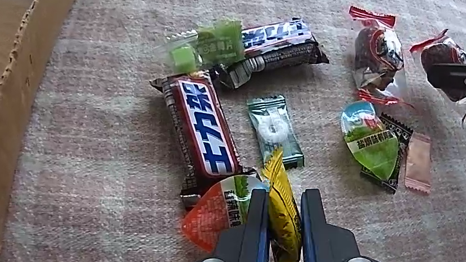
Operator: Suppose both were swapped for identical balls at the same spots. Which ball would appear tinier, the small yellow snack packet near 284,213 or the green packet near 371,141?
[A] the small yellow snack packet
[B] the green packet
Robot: B
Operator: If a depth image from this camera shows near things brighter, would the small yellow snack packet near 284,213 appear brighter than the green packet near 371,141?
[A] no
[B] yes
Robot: B
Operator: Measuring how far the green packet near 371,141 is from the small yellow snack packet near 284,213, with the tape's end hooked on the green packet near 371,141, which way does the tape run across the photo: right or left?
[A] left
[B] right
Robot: A
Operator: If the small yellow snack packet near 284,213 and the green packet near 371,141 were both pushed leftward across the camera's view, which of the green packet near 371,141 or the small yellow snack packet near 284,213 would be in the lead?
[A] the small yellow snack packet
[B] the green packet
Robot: A
